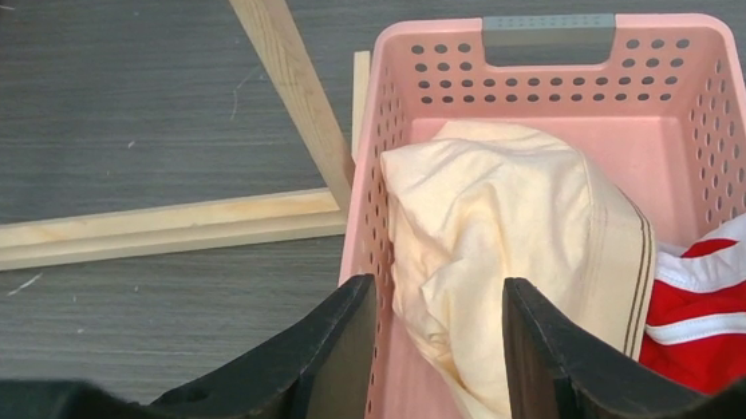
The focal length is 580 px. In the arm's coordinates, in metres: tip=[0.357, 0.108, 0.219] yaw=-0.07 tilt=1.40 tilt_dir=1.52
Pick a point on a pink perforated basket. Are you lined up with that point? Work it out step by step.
Pink perforated basket: at (648, 109)
Going straight down, the gripper lands at: (472, 408)
Error right in the picture ≈ 0.125 m
Error up in the picture ≈ 0.207 m
Picture right, in the arm's axes = (cos(yaw), sin(yaw)) = (cos(-0.07), sin(-0.07)) = (0.998, -0.070)
Picture up, in the arm's axes = (-sin(yaw), cos(yaw)) = (0.070, 0.998)
Move = error right * picture right + error up * picture up = 0.125 * (0.998, -0.070) + 0.207 * (0.070, 0.998) = (0.139, 0.198) m
Target = tip + move = (0.357, 0.108) + (0.139, 0.198) = (0.496, 0.306) m
Length of the move = sqrt(0.139^2 + 0.198^2) = 0.242 m
Lined up (within 0.02 m)? 0.242 >= 0.02, so no
